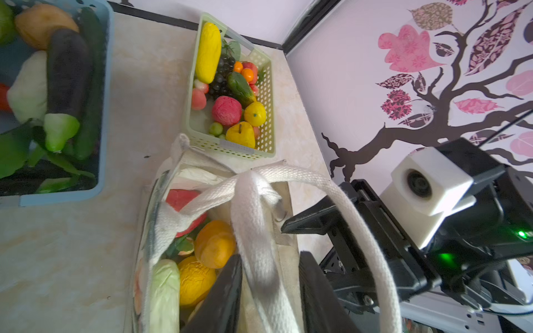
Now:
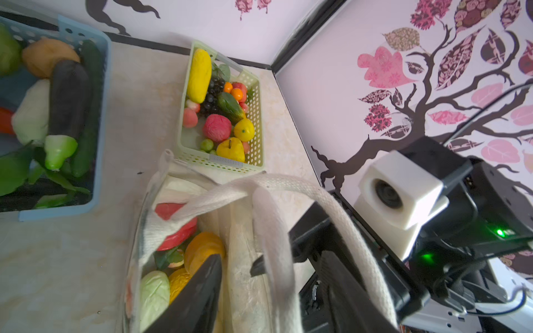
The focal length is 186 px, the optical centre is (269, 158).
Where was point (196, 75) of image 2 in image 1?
[205, 52]
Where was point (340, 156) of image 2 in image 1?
[352, 144]
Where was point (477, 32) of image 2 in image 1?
[523, 8]
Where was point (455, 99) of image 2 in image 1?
[486, 86]
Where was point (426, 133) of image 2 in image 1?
[450, 123]
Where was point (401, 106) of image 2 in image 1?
[424, 92]
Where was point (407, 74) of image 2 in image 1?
[434, 56]
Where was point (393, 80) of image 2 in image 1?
[417, 63]
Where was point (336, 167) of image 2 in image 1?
[346, 156]
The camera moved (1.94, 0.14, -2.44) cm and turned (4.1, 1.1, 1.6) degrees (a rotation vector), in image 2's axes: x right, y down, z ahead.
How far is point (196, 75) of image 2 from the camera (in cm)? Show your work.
Match in image 1: (205, 52)
Lens distortion: small, but non-square pixels can throw off triangulation
Estimated depth ≈ 43.1 cm
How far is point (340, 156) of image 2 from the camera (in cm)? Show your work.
Match in image 1: (352, 144)
Lens distortion: small
Corrected for the turn = (352, 144) rotated by (-4.1, -1.1, -1.6) degrees = (347, 155)
Shift in x = 347 - 340 = 7 px, too small to triangulate
Estimated depth ≈ 74.4 cm
